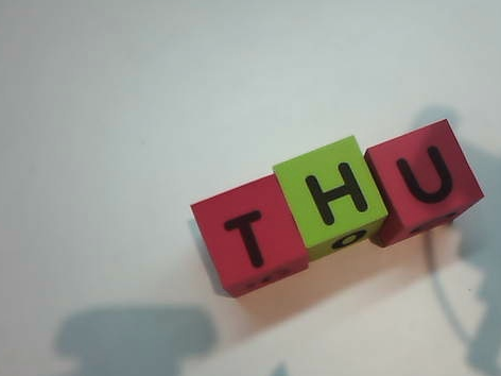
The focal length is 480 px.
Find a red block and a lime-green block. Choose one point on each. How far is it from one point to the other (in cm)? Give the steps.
Red block: at (246, 222), depth ≈ 26.4 cm
Lime-green block: at (333, 198), depth ≈ 26.9 cm
Gap across the image ≈ 5.0 cm
Depth gap = 26.9 - 26.4 = 0.5 cm
Total distance = sqrt(gap across the image^2 + depth gap^2) = sqrt(5.0^2 + 0.5^2) = 5.0 cm
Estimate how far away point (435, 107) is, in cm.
33.5
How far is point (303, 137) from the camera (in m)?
0.329
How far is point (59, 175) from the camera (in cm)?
31.9
